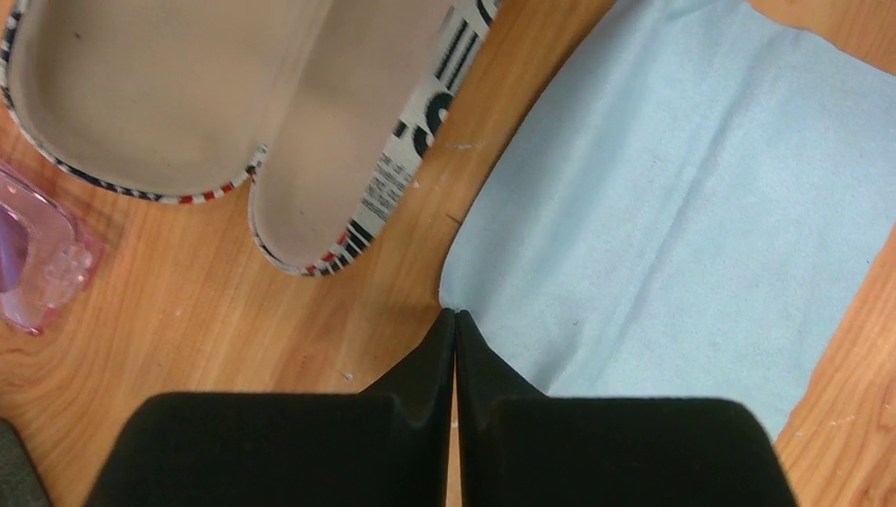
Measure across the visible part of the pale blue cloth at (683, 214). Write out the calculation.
Physical size ≈ 12.7 cm
Edge pixels: (521, 128), (848, 303)
Apparent size = √((848 − 521)² + (303 − 128)²) = 371 px
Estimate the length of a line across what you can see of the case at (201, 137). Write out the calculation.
Physical size ≈ 9.1 cm
Edge pixels: (28, 137), (432, 137)
Apparent size = 432 − 28 = 404 px
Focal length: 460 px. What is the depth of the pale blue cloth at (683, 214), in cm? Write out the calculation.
Depth = focal length × physical size / apparent size = 460 × 12.7 / 371 = 15.7 cm
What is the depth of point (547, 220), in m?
0.148
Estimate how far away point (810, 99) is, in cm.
14.7
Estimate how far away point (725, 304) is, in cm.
15.3
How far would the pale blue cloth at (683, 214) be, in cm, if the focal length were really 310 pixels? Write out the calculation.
Depth = focal length × physical size / apparent size = 310 × 12.7 / 371 = 10.6 cm
